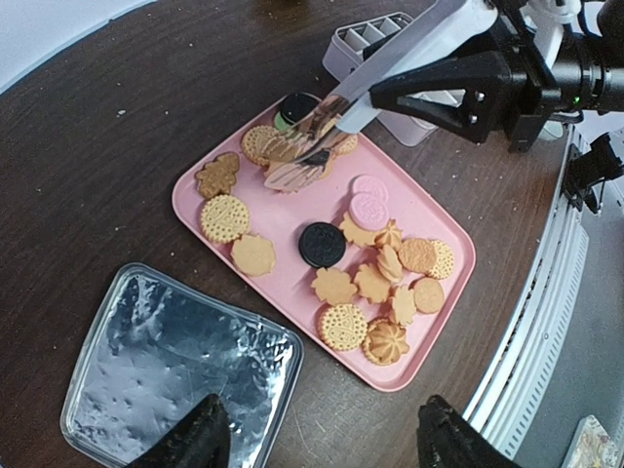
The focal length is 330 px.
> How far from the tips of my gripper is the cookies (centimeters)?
21.1 centimeters in a straight line.
